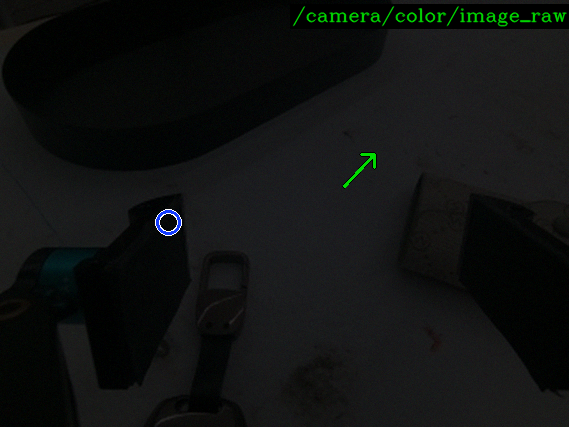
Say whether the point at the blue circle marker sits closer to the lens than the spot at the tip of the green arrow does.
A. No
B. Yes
B.
